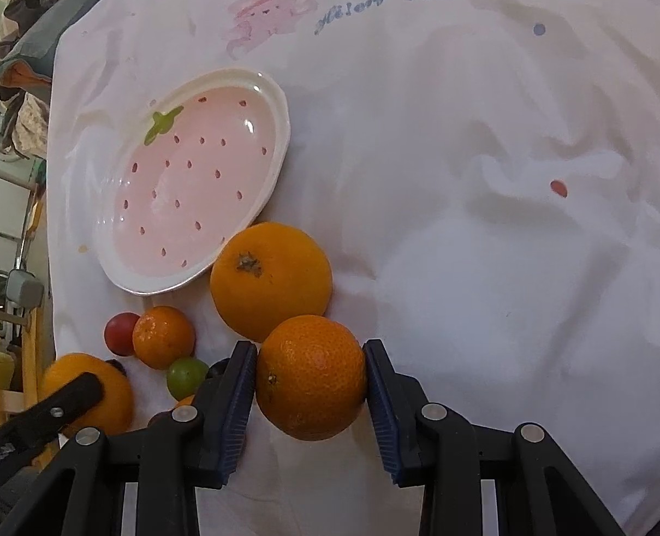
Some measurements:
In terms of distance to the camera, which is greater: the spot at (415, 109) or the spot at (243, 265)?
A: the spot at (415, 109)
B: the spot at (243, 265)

A: the spot at (415, 109)

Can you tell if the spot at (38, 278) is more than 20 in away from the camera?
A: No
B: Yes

B: Yes

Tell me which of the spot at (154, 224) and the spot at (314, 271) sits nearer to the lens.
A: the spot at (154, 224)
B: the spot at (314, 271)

B: the spot at (314, 271)

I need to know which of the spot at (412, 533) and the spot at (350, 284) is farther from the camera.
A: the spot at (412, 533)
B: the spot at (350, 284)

B: the spot at (350, 284)

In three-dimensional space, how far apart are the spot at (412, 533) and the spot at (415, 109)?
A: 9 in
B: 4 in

A: 9 in

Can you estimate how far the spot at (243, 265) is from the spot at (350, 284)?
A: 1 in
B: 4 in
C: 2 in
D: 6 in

C: 2 in

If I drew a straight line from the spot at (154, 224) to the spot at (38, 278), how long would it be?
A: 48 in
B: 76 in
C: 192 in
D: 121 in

B: 76 in

